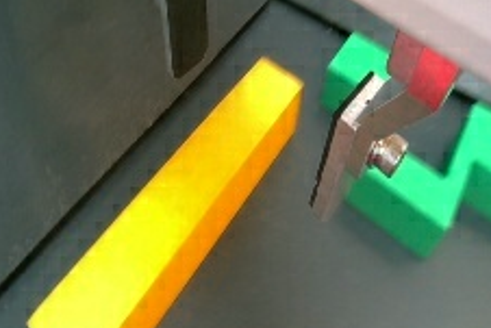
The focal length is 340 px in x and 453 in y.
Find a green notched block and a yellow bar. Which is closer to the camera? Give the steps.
Green notched block: pixel (418, 205), depth ≈ 20.6 cm
Yellow bar: pixel (94, 322), depth ≈ 16.3 cm
Compare the depths: 16.3 < 20.6
Closer: yellow bar
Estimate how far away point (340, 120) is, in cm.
11.1
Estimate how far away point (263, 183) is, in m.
0.25
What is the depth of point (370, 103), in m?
0.11
